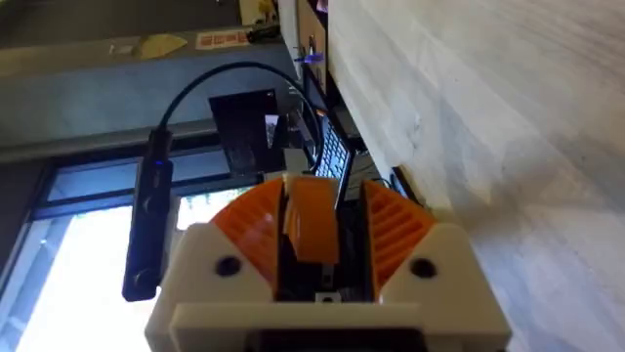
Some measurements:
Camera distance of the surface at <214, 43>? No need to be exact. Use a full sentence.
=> The distance from the camera to the surface at <214, 43> is 339 centimeters.
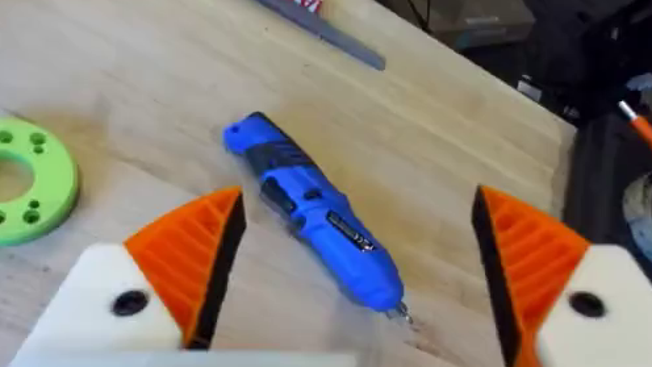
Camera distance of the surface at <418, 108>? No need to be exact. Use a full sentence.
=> The distance from the camera to the surface at <418, 108> is 54 centimeters.
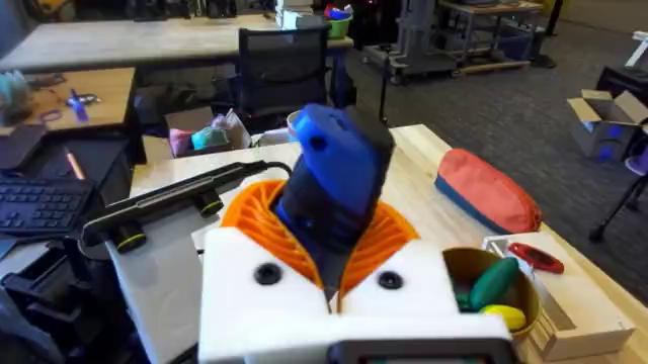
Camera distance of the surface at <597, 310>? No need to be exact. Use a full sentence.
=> The distance from the camera to the surface at <597, 310> is 50 centimeters.
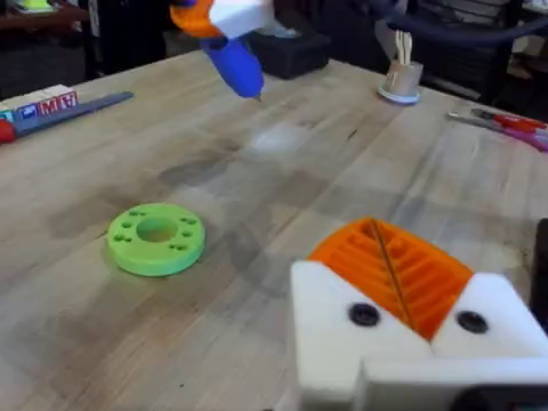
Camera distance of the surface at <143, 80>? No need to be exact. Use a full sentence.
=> The distance from the camera to the surface at <143, 80> is 74 centimeters.
